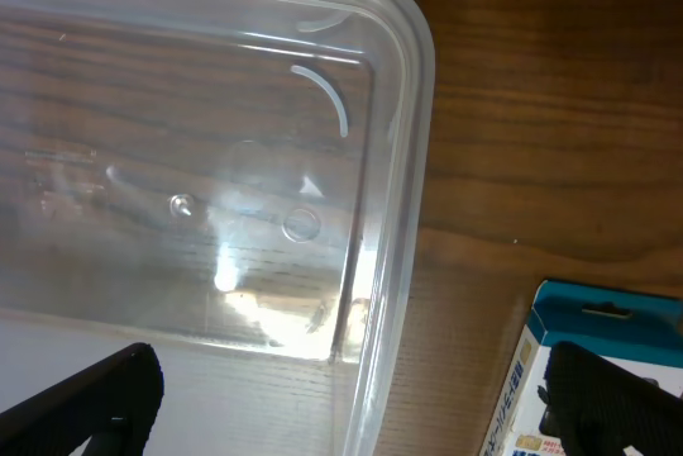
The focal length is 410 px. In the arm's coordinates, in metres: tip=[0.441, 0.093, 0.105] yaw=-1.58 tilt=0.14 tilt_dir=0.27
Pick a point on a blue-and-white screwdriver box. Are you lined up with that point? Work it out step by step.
Blue-and-white screwdriver box: pixel (620, 323)
Spot straight below the gripper: (355, 229)
Gap right in the picture ≈ 0.133 m
Gap up in the picture ≈ -0.044 m
Picture right, in the arm's axes = (cos(yaw), sin(yaw)) = (cos(-1.58), sin(-1.58)) = (-0.009, -1.000)
Picture up, in the arm's axes = (-sin(yaw), cos(yaw)) = (1.000, -0.009)
Move = gap right × picture right + gap up × picture up = 0.133 × (-0.009, -1.000) + (-0.044) × (1.000, -0.009) = (-0.045, -0.133) m
New position = tip + move = (0.441, 0.093) + (-0.045, -0.133) = (0.396, -0.040) m
Distance to move = √((-0.045)² + (-0.133)²) = 0.140 m
Lined up (within 0.02 m)? 0.140 ≥ 0.02, so no
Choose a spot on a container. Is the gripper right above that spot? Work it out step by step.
Container: pixel (187, 134)
Spot straight below the gripper: (355, 229)
Gap right in the picture ≈ -0.081 m
Gap up in the picture ≈ 0.046 m
Picture right, in the arm's axes = (cos(yaw), sin(yaw)) = (cos(-1.58), sin(-1.58)) = (-0.009, -1.000)
Picture up, in the arm's axes = (-sin(yaw), cos(yaw)) = (1.000, -0.009)
Move = gap right × picture right + gap up × picture up = -0.081 × (-0.009, -1.000) + 0.046 × (1.000, -0.009) = (0.047, 0.081) m
New position = tip + move = (0.441, 0.093) + (0.047, 0.081) = (0.488, 0.174) m
Distance to move = √(0.047² + 0.081²) = 0.094 m
Lined up (within 0.02 m)? 0.094 ≥ 0.02, so no
